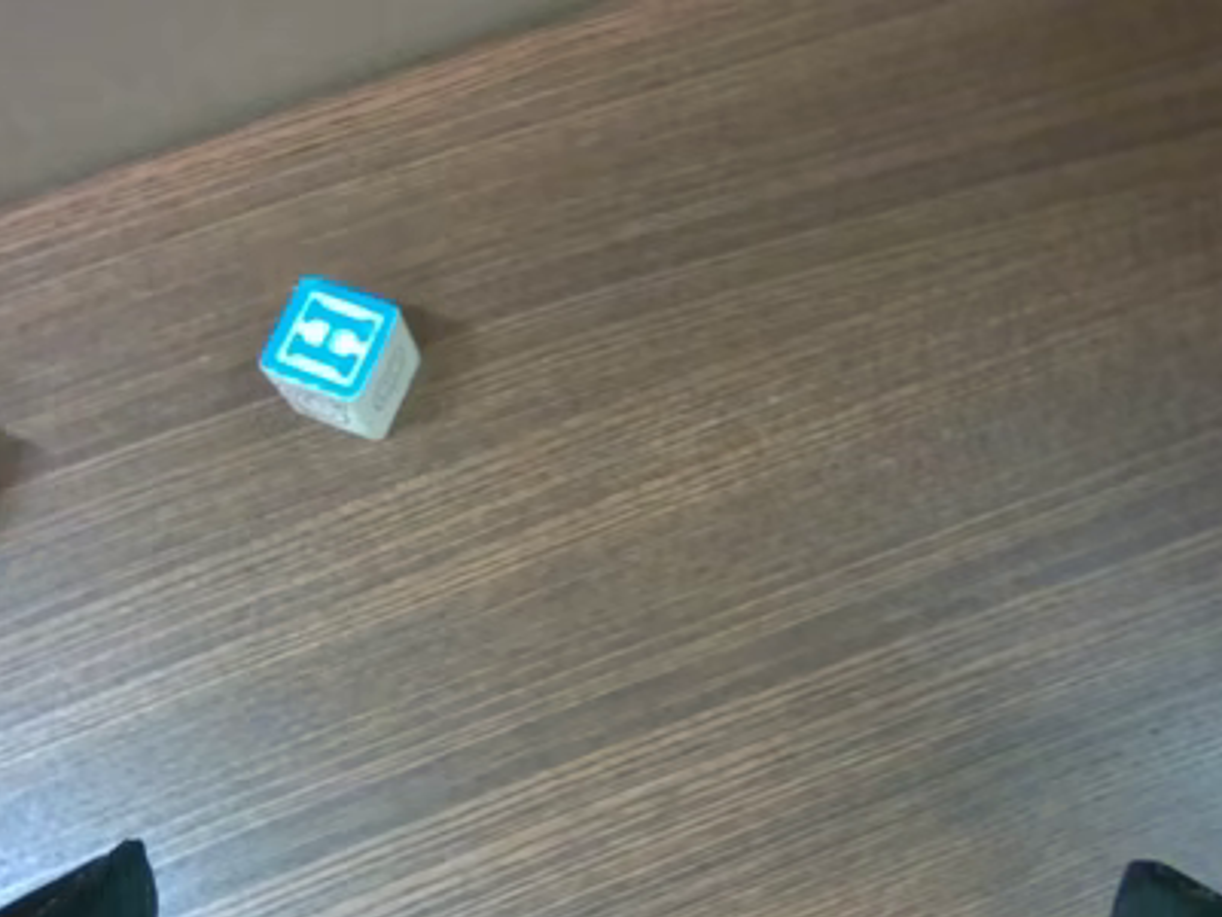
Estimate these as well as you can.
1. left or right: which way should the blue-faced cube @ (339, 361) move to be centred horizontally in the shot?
Right
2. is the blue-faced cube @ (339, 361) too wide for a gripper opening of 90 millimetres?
No
